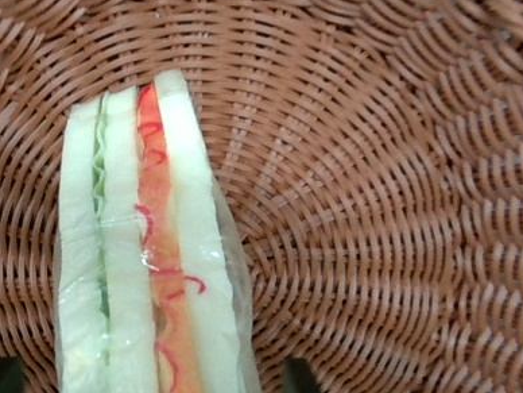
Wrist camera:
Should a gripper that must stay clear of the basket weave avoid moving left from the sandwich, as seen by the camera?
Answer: No
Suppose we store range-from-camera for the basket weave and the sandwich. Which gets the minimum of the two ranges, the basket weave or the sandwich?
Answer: The sandwich
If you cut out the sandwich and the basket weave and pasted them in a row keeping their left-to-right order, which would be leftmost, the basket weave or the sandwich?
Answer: The sandwich
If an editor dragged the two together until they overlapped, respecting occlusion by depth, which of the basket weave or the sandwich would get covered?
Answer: The basket weave
